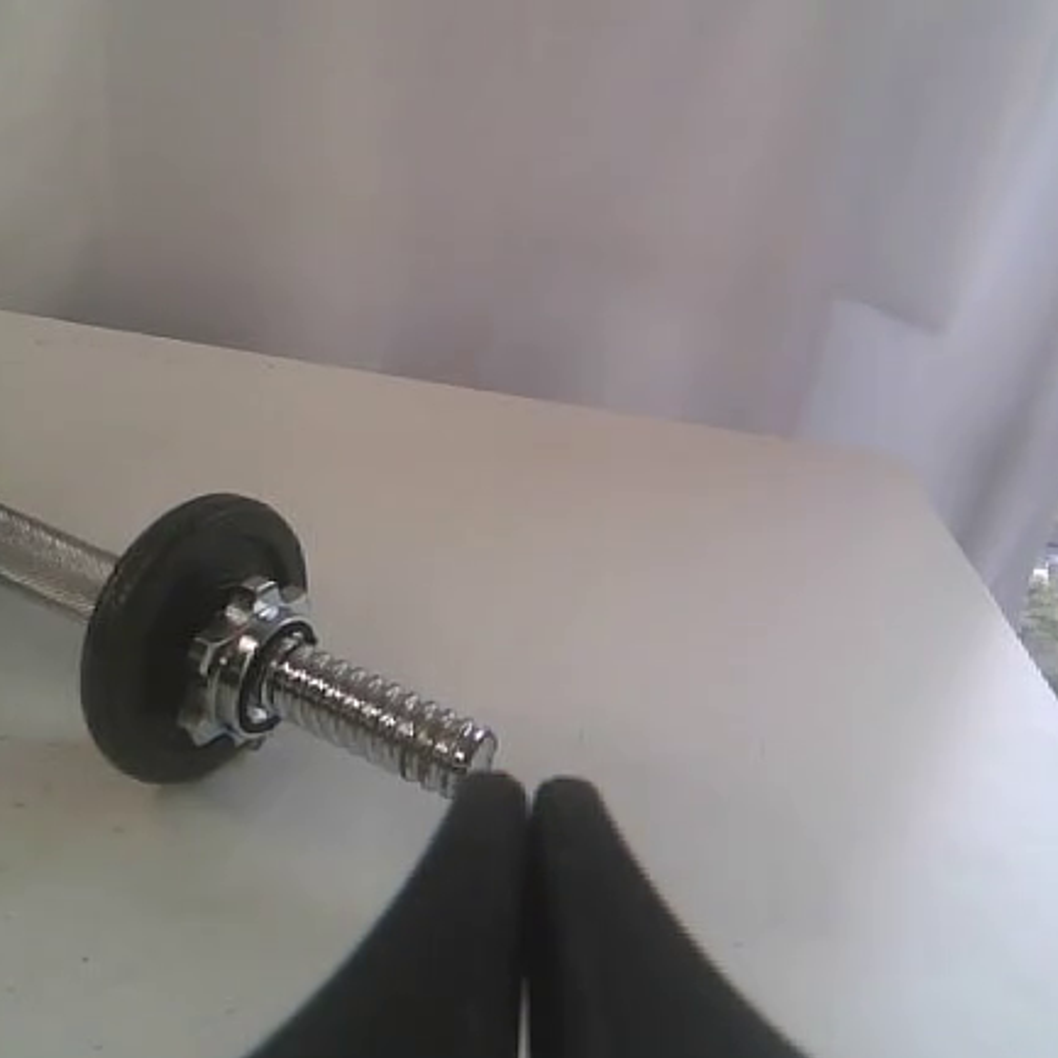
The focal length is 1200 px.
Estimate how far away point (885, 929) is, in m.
0.377
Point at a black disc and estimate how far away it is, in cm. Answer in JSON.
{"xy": [221, 538], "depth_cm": 37.5}
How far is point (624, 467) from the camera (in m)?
0.660
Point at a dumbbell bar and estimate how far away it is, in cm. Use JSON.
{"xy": [204, 658], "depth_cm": 36.7}
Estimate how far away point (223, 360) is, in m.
0.707
